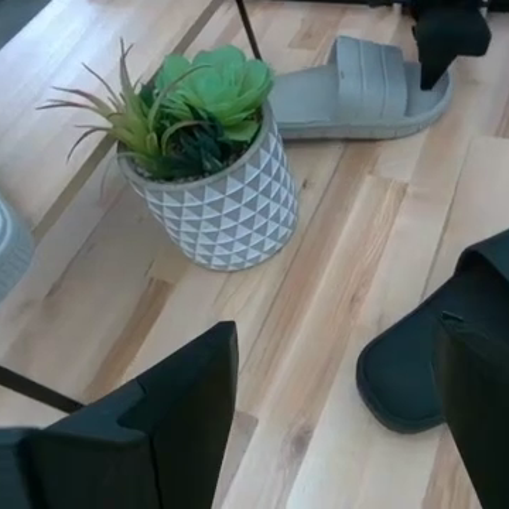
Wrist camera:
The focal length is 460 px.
To land the fingertips on the grey slide near column 357, row 91, translate the gripper 0.056 m to the right, 0.057 m up and 0.389 m forward.
The in-plane displacement between the gripper axis and the plant near column 207, row 154 amounts to 0.068 m to the left and 0.015 m up.
Seen from the wrist camera, the free black slide near column 496, row 320 is offset from the fingertips by 0.139 m to the right.
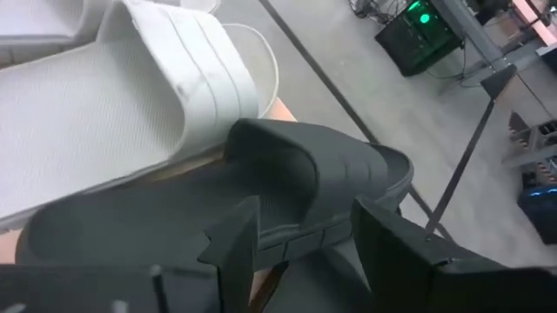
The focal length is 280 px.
Seen from the wrist camera, the black slide near column 331, row 175 is offset from the fingertips by 0.017 m to the right.
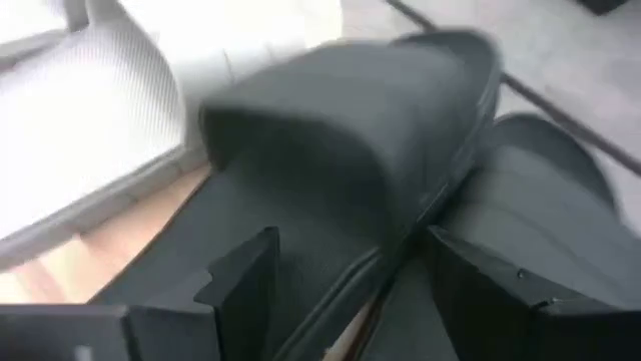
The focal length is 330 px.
Seen from the wrist camera, the black slide near column 300, row 150 is offset from the fingertips by 0.018 m to the left.
